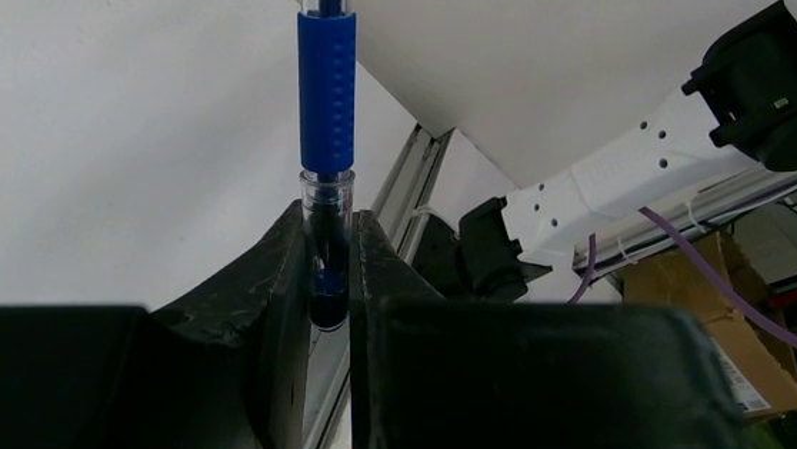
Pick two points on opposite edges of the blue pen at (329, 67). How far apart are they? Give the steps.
Physical size ≈ 1.0 cm
Opposite edges: (299, 67), (354, 67)
Apparent size = 354 − 299 = 55 px
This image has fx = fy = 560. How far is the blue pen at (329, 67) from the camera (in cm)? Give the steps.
Depth = focal length × physical size / apparent size = 560 × 1.0 / 55 = 10.2 cm
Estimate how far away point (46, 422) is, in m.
0.030
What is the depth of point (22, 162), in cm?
41.6
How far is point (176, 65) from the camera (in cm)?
56.4
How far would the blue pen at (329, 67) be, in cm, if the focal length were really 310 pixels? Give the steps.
Depth = focal length × physical size / apparent size = 310 × 1.0 / 55 = 5.6 cm
